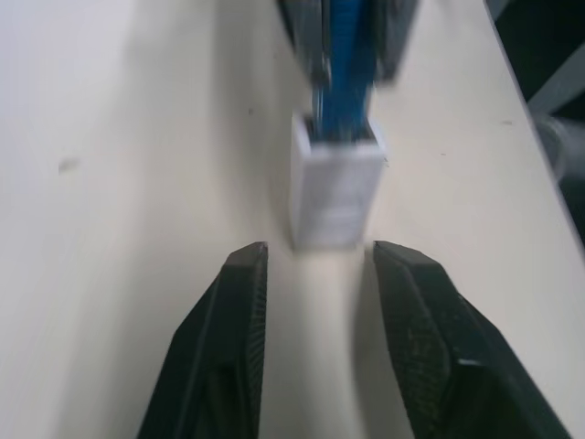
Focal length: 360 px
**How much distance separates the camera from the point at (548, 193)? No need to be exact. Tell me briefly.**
Maybe 124 mm.

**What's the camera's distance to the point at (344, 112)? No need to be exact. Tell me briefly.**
Around 75 mm.

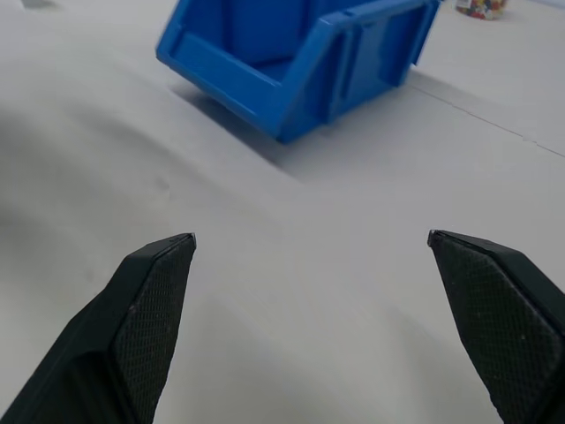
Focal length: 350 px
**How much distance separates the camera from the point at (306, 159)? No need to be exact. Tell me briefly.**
Maybe 226 mm.

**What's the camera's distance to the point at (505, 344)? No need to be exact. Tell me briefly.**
Around 68 mm.

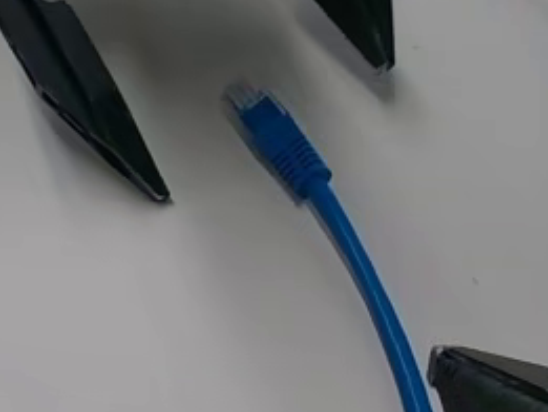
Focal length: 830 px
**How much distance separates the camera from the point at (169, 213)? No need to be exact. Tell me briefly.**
Maybe 204 mm.

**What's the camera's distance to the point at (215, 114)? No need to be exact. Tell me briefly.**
Around 226 mm.

